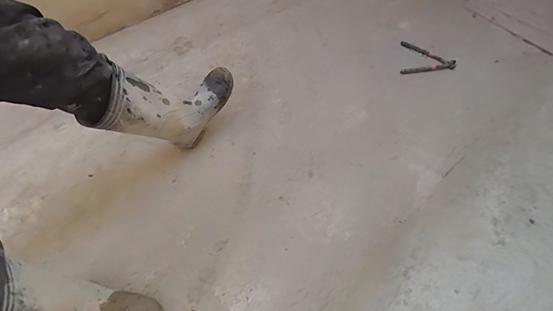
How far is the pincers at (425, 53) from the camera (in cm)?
116.1
